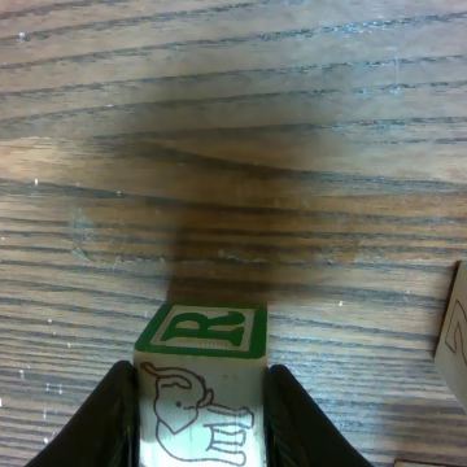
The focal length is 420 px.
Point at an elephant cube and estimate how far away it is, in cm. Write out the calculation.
Position in the image: (201, 343)
Endpoints: (139, 385), (262, 385)
Apparent size = 262 − 139 = 123 px
True size ≈ 2.5 cm
Distance from the camera = focal length × true size ÷ apparent size = 420 × 2.5 ÷ 123 = 8.5 cm
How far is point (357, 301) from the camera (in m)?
0.115
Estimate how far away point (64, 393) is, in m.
0.133
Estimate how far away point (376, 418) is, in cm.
12.2
